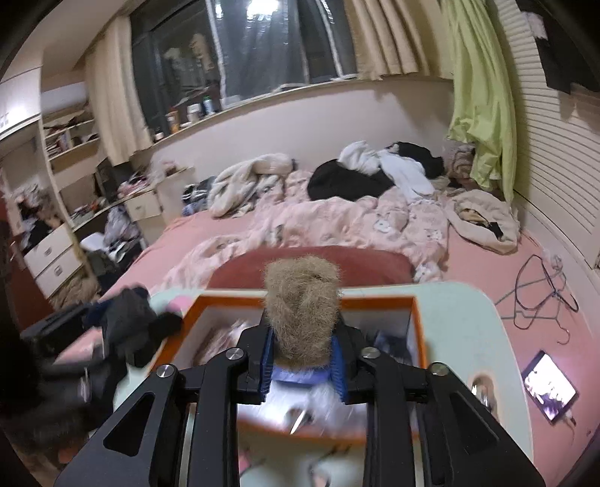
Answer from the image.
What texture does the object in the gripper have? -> Fuzzy and fibrous.
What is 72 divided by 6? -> 72 divided by 6 is 12.
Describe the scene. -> A black gripper holds a fuzzy brown object above an open box on a pale green table. Behind it is a messy bedroom with clothes and bedding piled on a pink bed. There are dark windows with curtains above the bed and cluttered shelves on the left.
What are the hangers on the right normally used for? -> Hanging up clothes.
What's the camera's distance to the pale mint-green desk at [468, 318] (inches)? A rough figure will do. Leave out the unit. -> 8
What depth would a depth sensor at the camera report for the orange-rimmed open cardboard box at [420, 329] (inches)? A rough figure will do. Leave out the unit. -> 6
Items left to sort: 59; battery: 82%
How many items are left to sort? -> There are 59 items left to sort.
